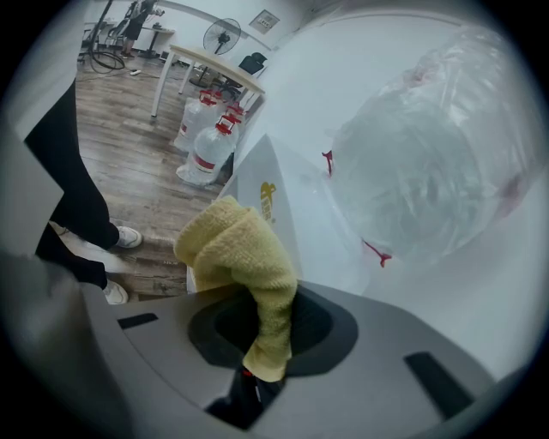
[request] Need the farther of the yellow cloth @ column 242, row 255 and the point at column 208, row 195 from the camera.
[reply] That would be the point at column 208, row 195.
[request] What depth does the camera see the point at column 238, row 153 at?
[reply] Looks like 118.9 cm.
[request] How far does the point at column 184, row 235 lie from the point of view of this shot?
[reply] Looks like 7.9 cm.
